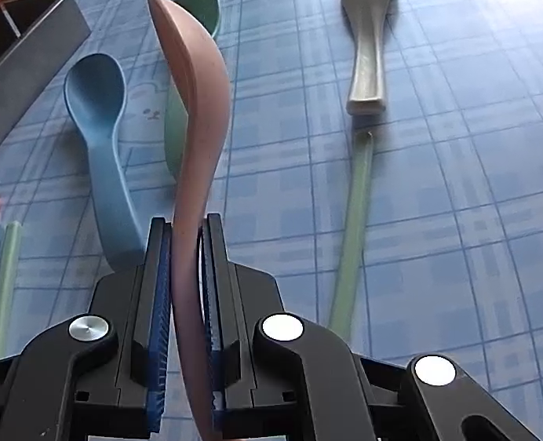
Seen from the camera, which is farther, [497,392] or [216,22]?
[216,22]

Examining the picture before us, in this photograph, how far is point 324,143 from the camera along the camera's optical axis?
20.2 centimetres

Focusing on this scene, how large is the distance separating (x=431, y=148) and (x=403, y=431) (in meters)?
0.135

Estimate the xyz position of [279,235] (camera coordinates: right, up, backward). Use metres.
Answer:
(0.003, -0.005, -0.180)

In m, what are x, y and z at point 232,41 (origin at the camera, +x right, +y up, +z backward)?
(-0.021, 0.103, -0.268)

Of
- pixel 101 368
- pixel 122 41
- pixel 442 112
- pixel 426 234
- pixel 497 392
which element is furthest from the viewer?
pixel 122 41

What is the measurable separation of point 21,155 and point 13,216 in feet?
0.157

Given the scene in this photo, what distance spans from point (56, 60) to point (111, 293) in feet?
0.848

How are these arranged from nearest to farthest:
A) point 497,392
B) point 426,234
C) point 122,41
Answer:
point 497,392 < point 426,234 < point 122,41

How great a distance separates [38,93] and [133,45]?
7.2cm

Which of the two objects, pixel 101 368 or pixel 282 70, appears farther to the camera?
pixel 282 70

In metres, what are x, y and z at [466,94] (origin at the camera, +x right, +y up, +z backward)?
(0.088, 0.051, -0.199)

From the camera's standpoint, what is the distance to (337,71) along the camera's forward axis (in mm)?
229

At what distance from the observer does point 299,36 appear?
0.837 feet

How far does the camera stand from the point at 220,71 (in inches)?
4.89

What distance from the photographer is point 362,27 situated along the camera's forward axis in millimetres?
233

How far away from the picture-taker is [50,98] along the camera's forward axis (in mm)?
278

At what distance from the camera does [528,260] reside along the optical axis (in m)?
0.148

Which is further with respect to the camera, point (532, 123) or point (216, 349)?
point (532, 123)

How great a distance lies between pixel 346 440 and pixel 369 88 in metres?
0.164

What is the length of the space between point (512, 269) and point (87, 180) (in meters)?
0.189

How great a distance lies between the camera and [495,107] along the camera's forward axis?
0.626 feet

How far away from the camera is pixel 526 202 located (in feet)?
0.527
